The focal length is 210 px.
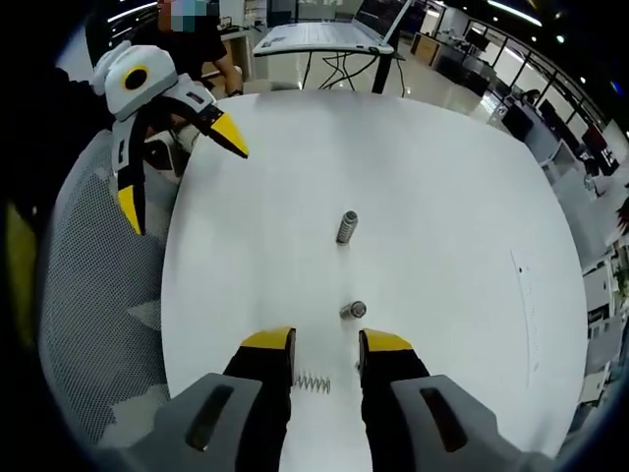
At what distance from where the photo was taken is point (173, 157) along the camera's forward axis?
0.527 metres

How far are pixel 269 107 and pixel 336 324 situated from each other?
16.47 inches

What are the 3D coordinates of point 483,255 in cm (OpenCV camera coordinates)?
(25.9, 2.4, 26.4)

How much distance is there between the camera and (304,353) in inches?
7.78

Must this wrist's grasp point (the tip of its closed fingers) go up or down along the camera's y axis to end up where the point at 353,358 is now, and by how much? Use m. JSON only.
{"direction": "down", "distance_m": 0.067}

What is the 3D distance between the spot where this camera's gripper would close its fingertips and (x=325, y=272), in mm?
113

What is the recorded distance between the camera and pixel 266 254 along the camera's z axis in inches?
9.43

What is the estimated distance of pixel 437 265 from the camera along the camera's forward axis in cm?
25.1

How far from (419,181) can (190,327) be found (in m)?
0.390

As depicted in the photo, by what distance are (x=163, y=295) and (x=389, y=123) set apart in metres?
0.495

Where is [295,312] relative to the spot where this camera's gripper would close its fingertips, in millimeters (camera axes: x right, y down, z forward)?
(-34, 16, 90)

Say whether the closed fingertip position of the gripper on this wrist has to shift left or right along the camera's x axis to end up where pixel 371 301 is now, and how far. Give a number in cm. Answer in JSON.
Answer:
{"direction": "right", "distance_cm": 5.1}

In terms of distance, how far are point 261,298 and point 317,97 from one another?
0.425 metres

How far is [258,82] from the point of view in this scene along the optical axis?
25.23 inches

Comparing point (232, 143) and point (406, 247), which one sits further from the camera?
point (406, 247)

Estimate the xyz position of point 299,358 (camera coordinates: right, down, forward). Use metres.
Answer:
(-0.025, 0.125, 0.195)

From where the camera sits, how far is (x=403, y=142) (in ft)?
1.139

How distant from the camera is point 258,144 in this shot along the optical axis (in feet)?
1.031

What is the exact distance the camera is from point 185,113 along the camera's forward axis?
14.5 cm

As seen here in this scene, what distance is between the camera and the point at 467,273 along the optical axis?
0.817ft

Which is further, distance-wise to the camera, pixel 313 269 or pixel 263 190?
pixel 263 190

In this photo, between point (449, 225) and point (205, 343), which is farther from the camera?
point (449, 225)

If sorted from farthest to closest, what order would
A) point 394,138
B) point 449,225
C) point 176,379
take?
point 394,138
point 449,225
point 176,379

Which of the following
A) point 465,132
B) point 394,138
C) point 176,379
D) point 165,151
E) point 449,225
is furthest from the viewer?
point 165,151

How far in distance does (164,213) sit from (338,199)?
0.872 feet

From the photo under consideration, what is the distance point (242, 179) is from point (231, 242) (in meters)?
0.100

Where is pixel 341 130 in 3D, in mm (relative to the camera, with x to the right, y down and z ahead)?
(34, -200, 342)
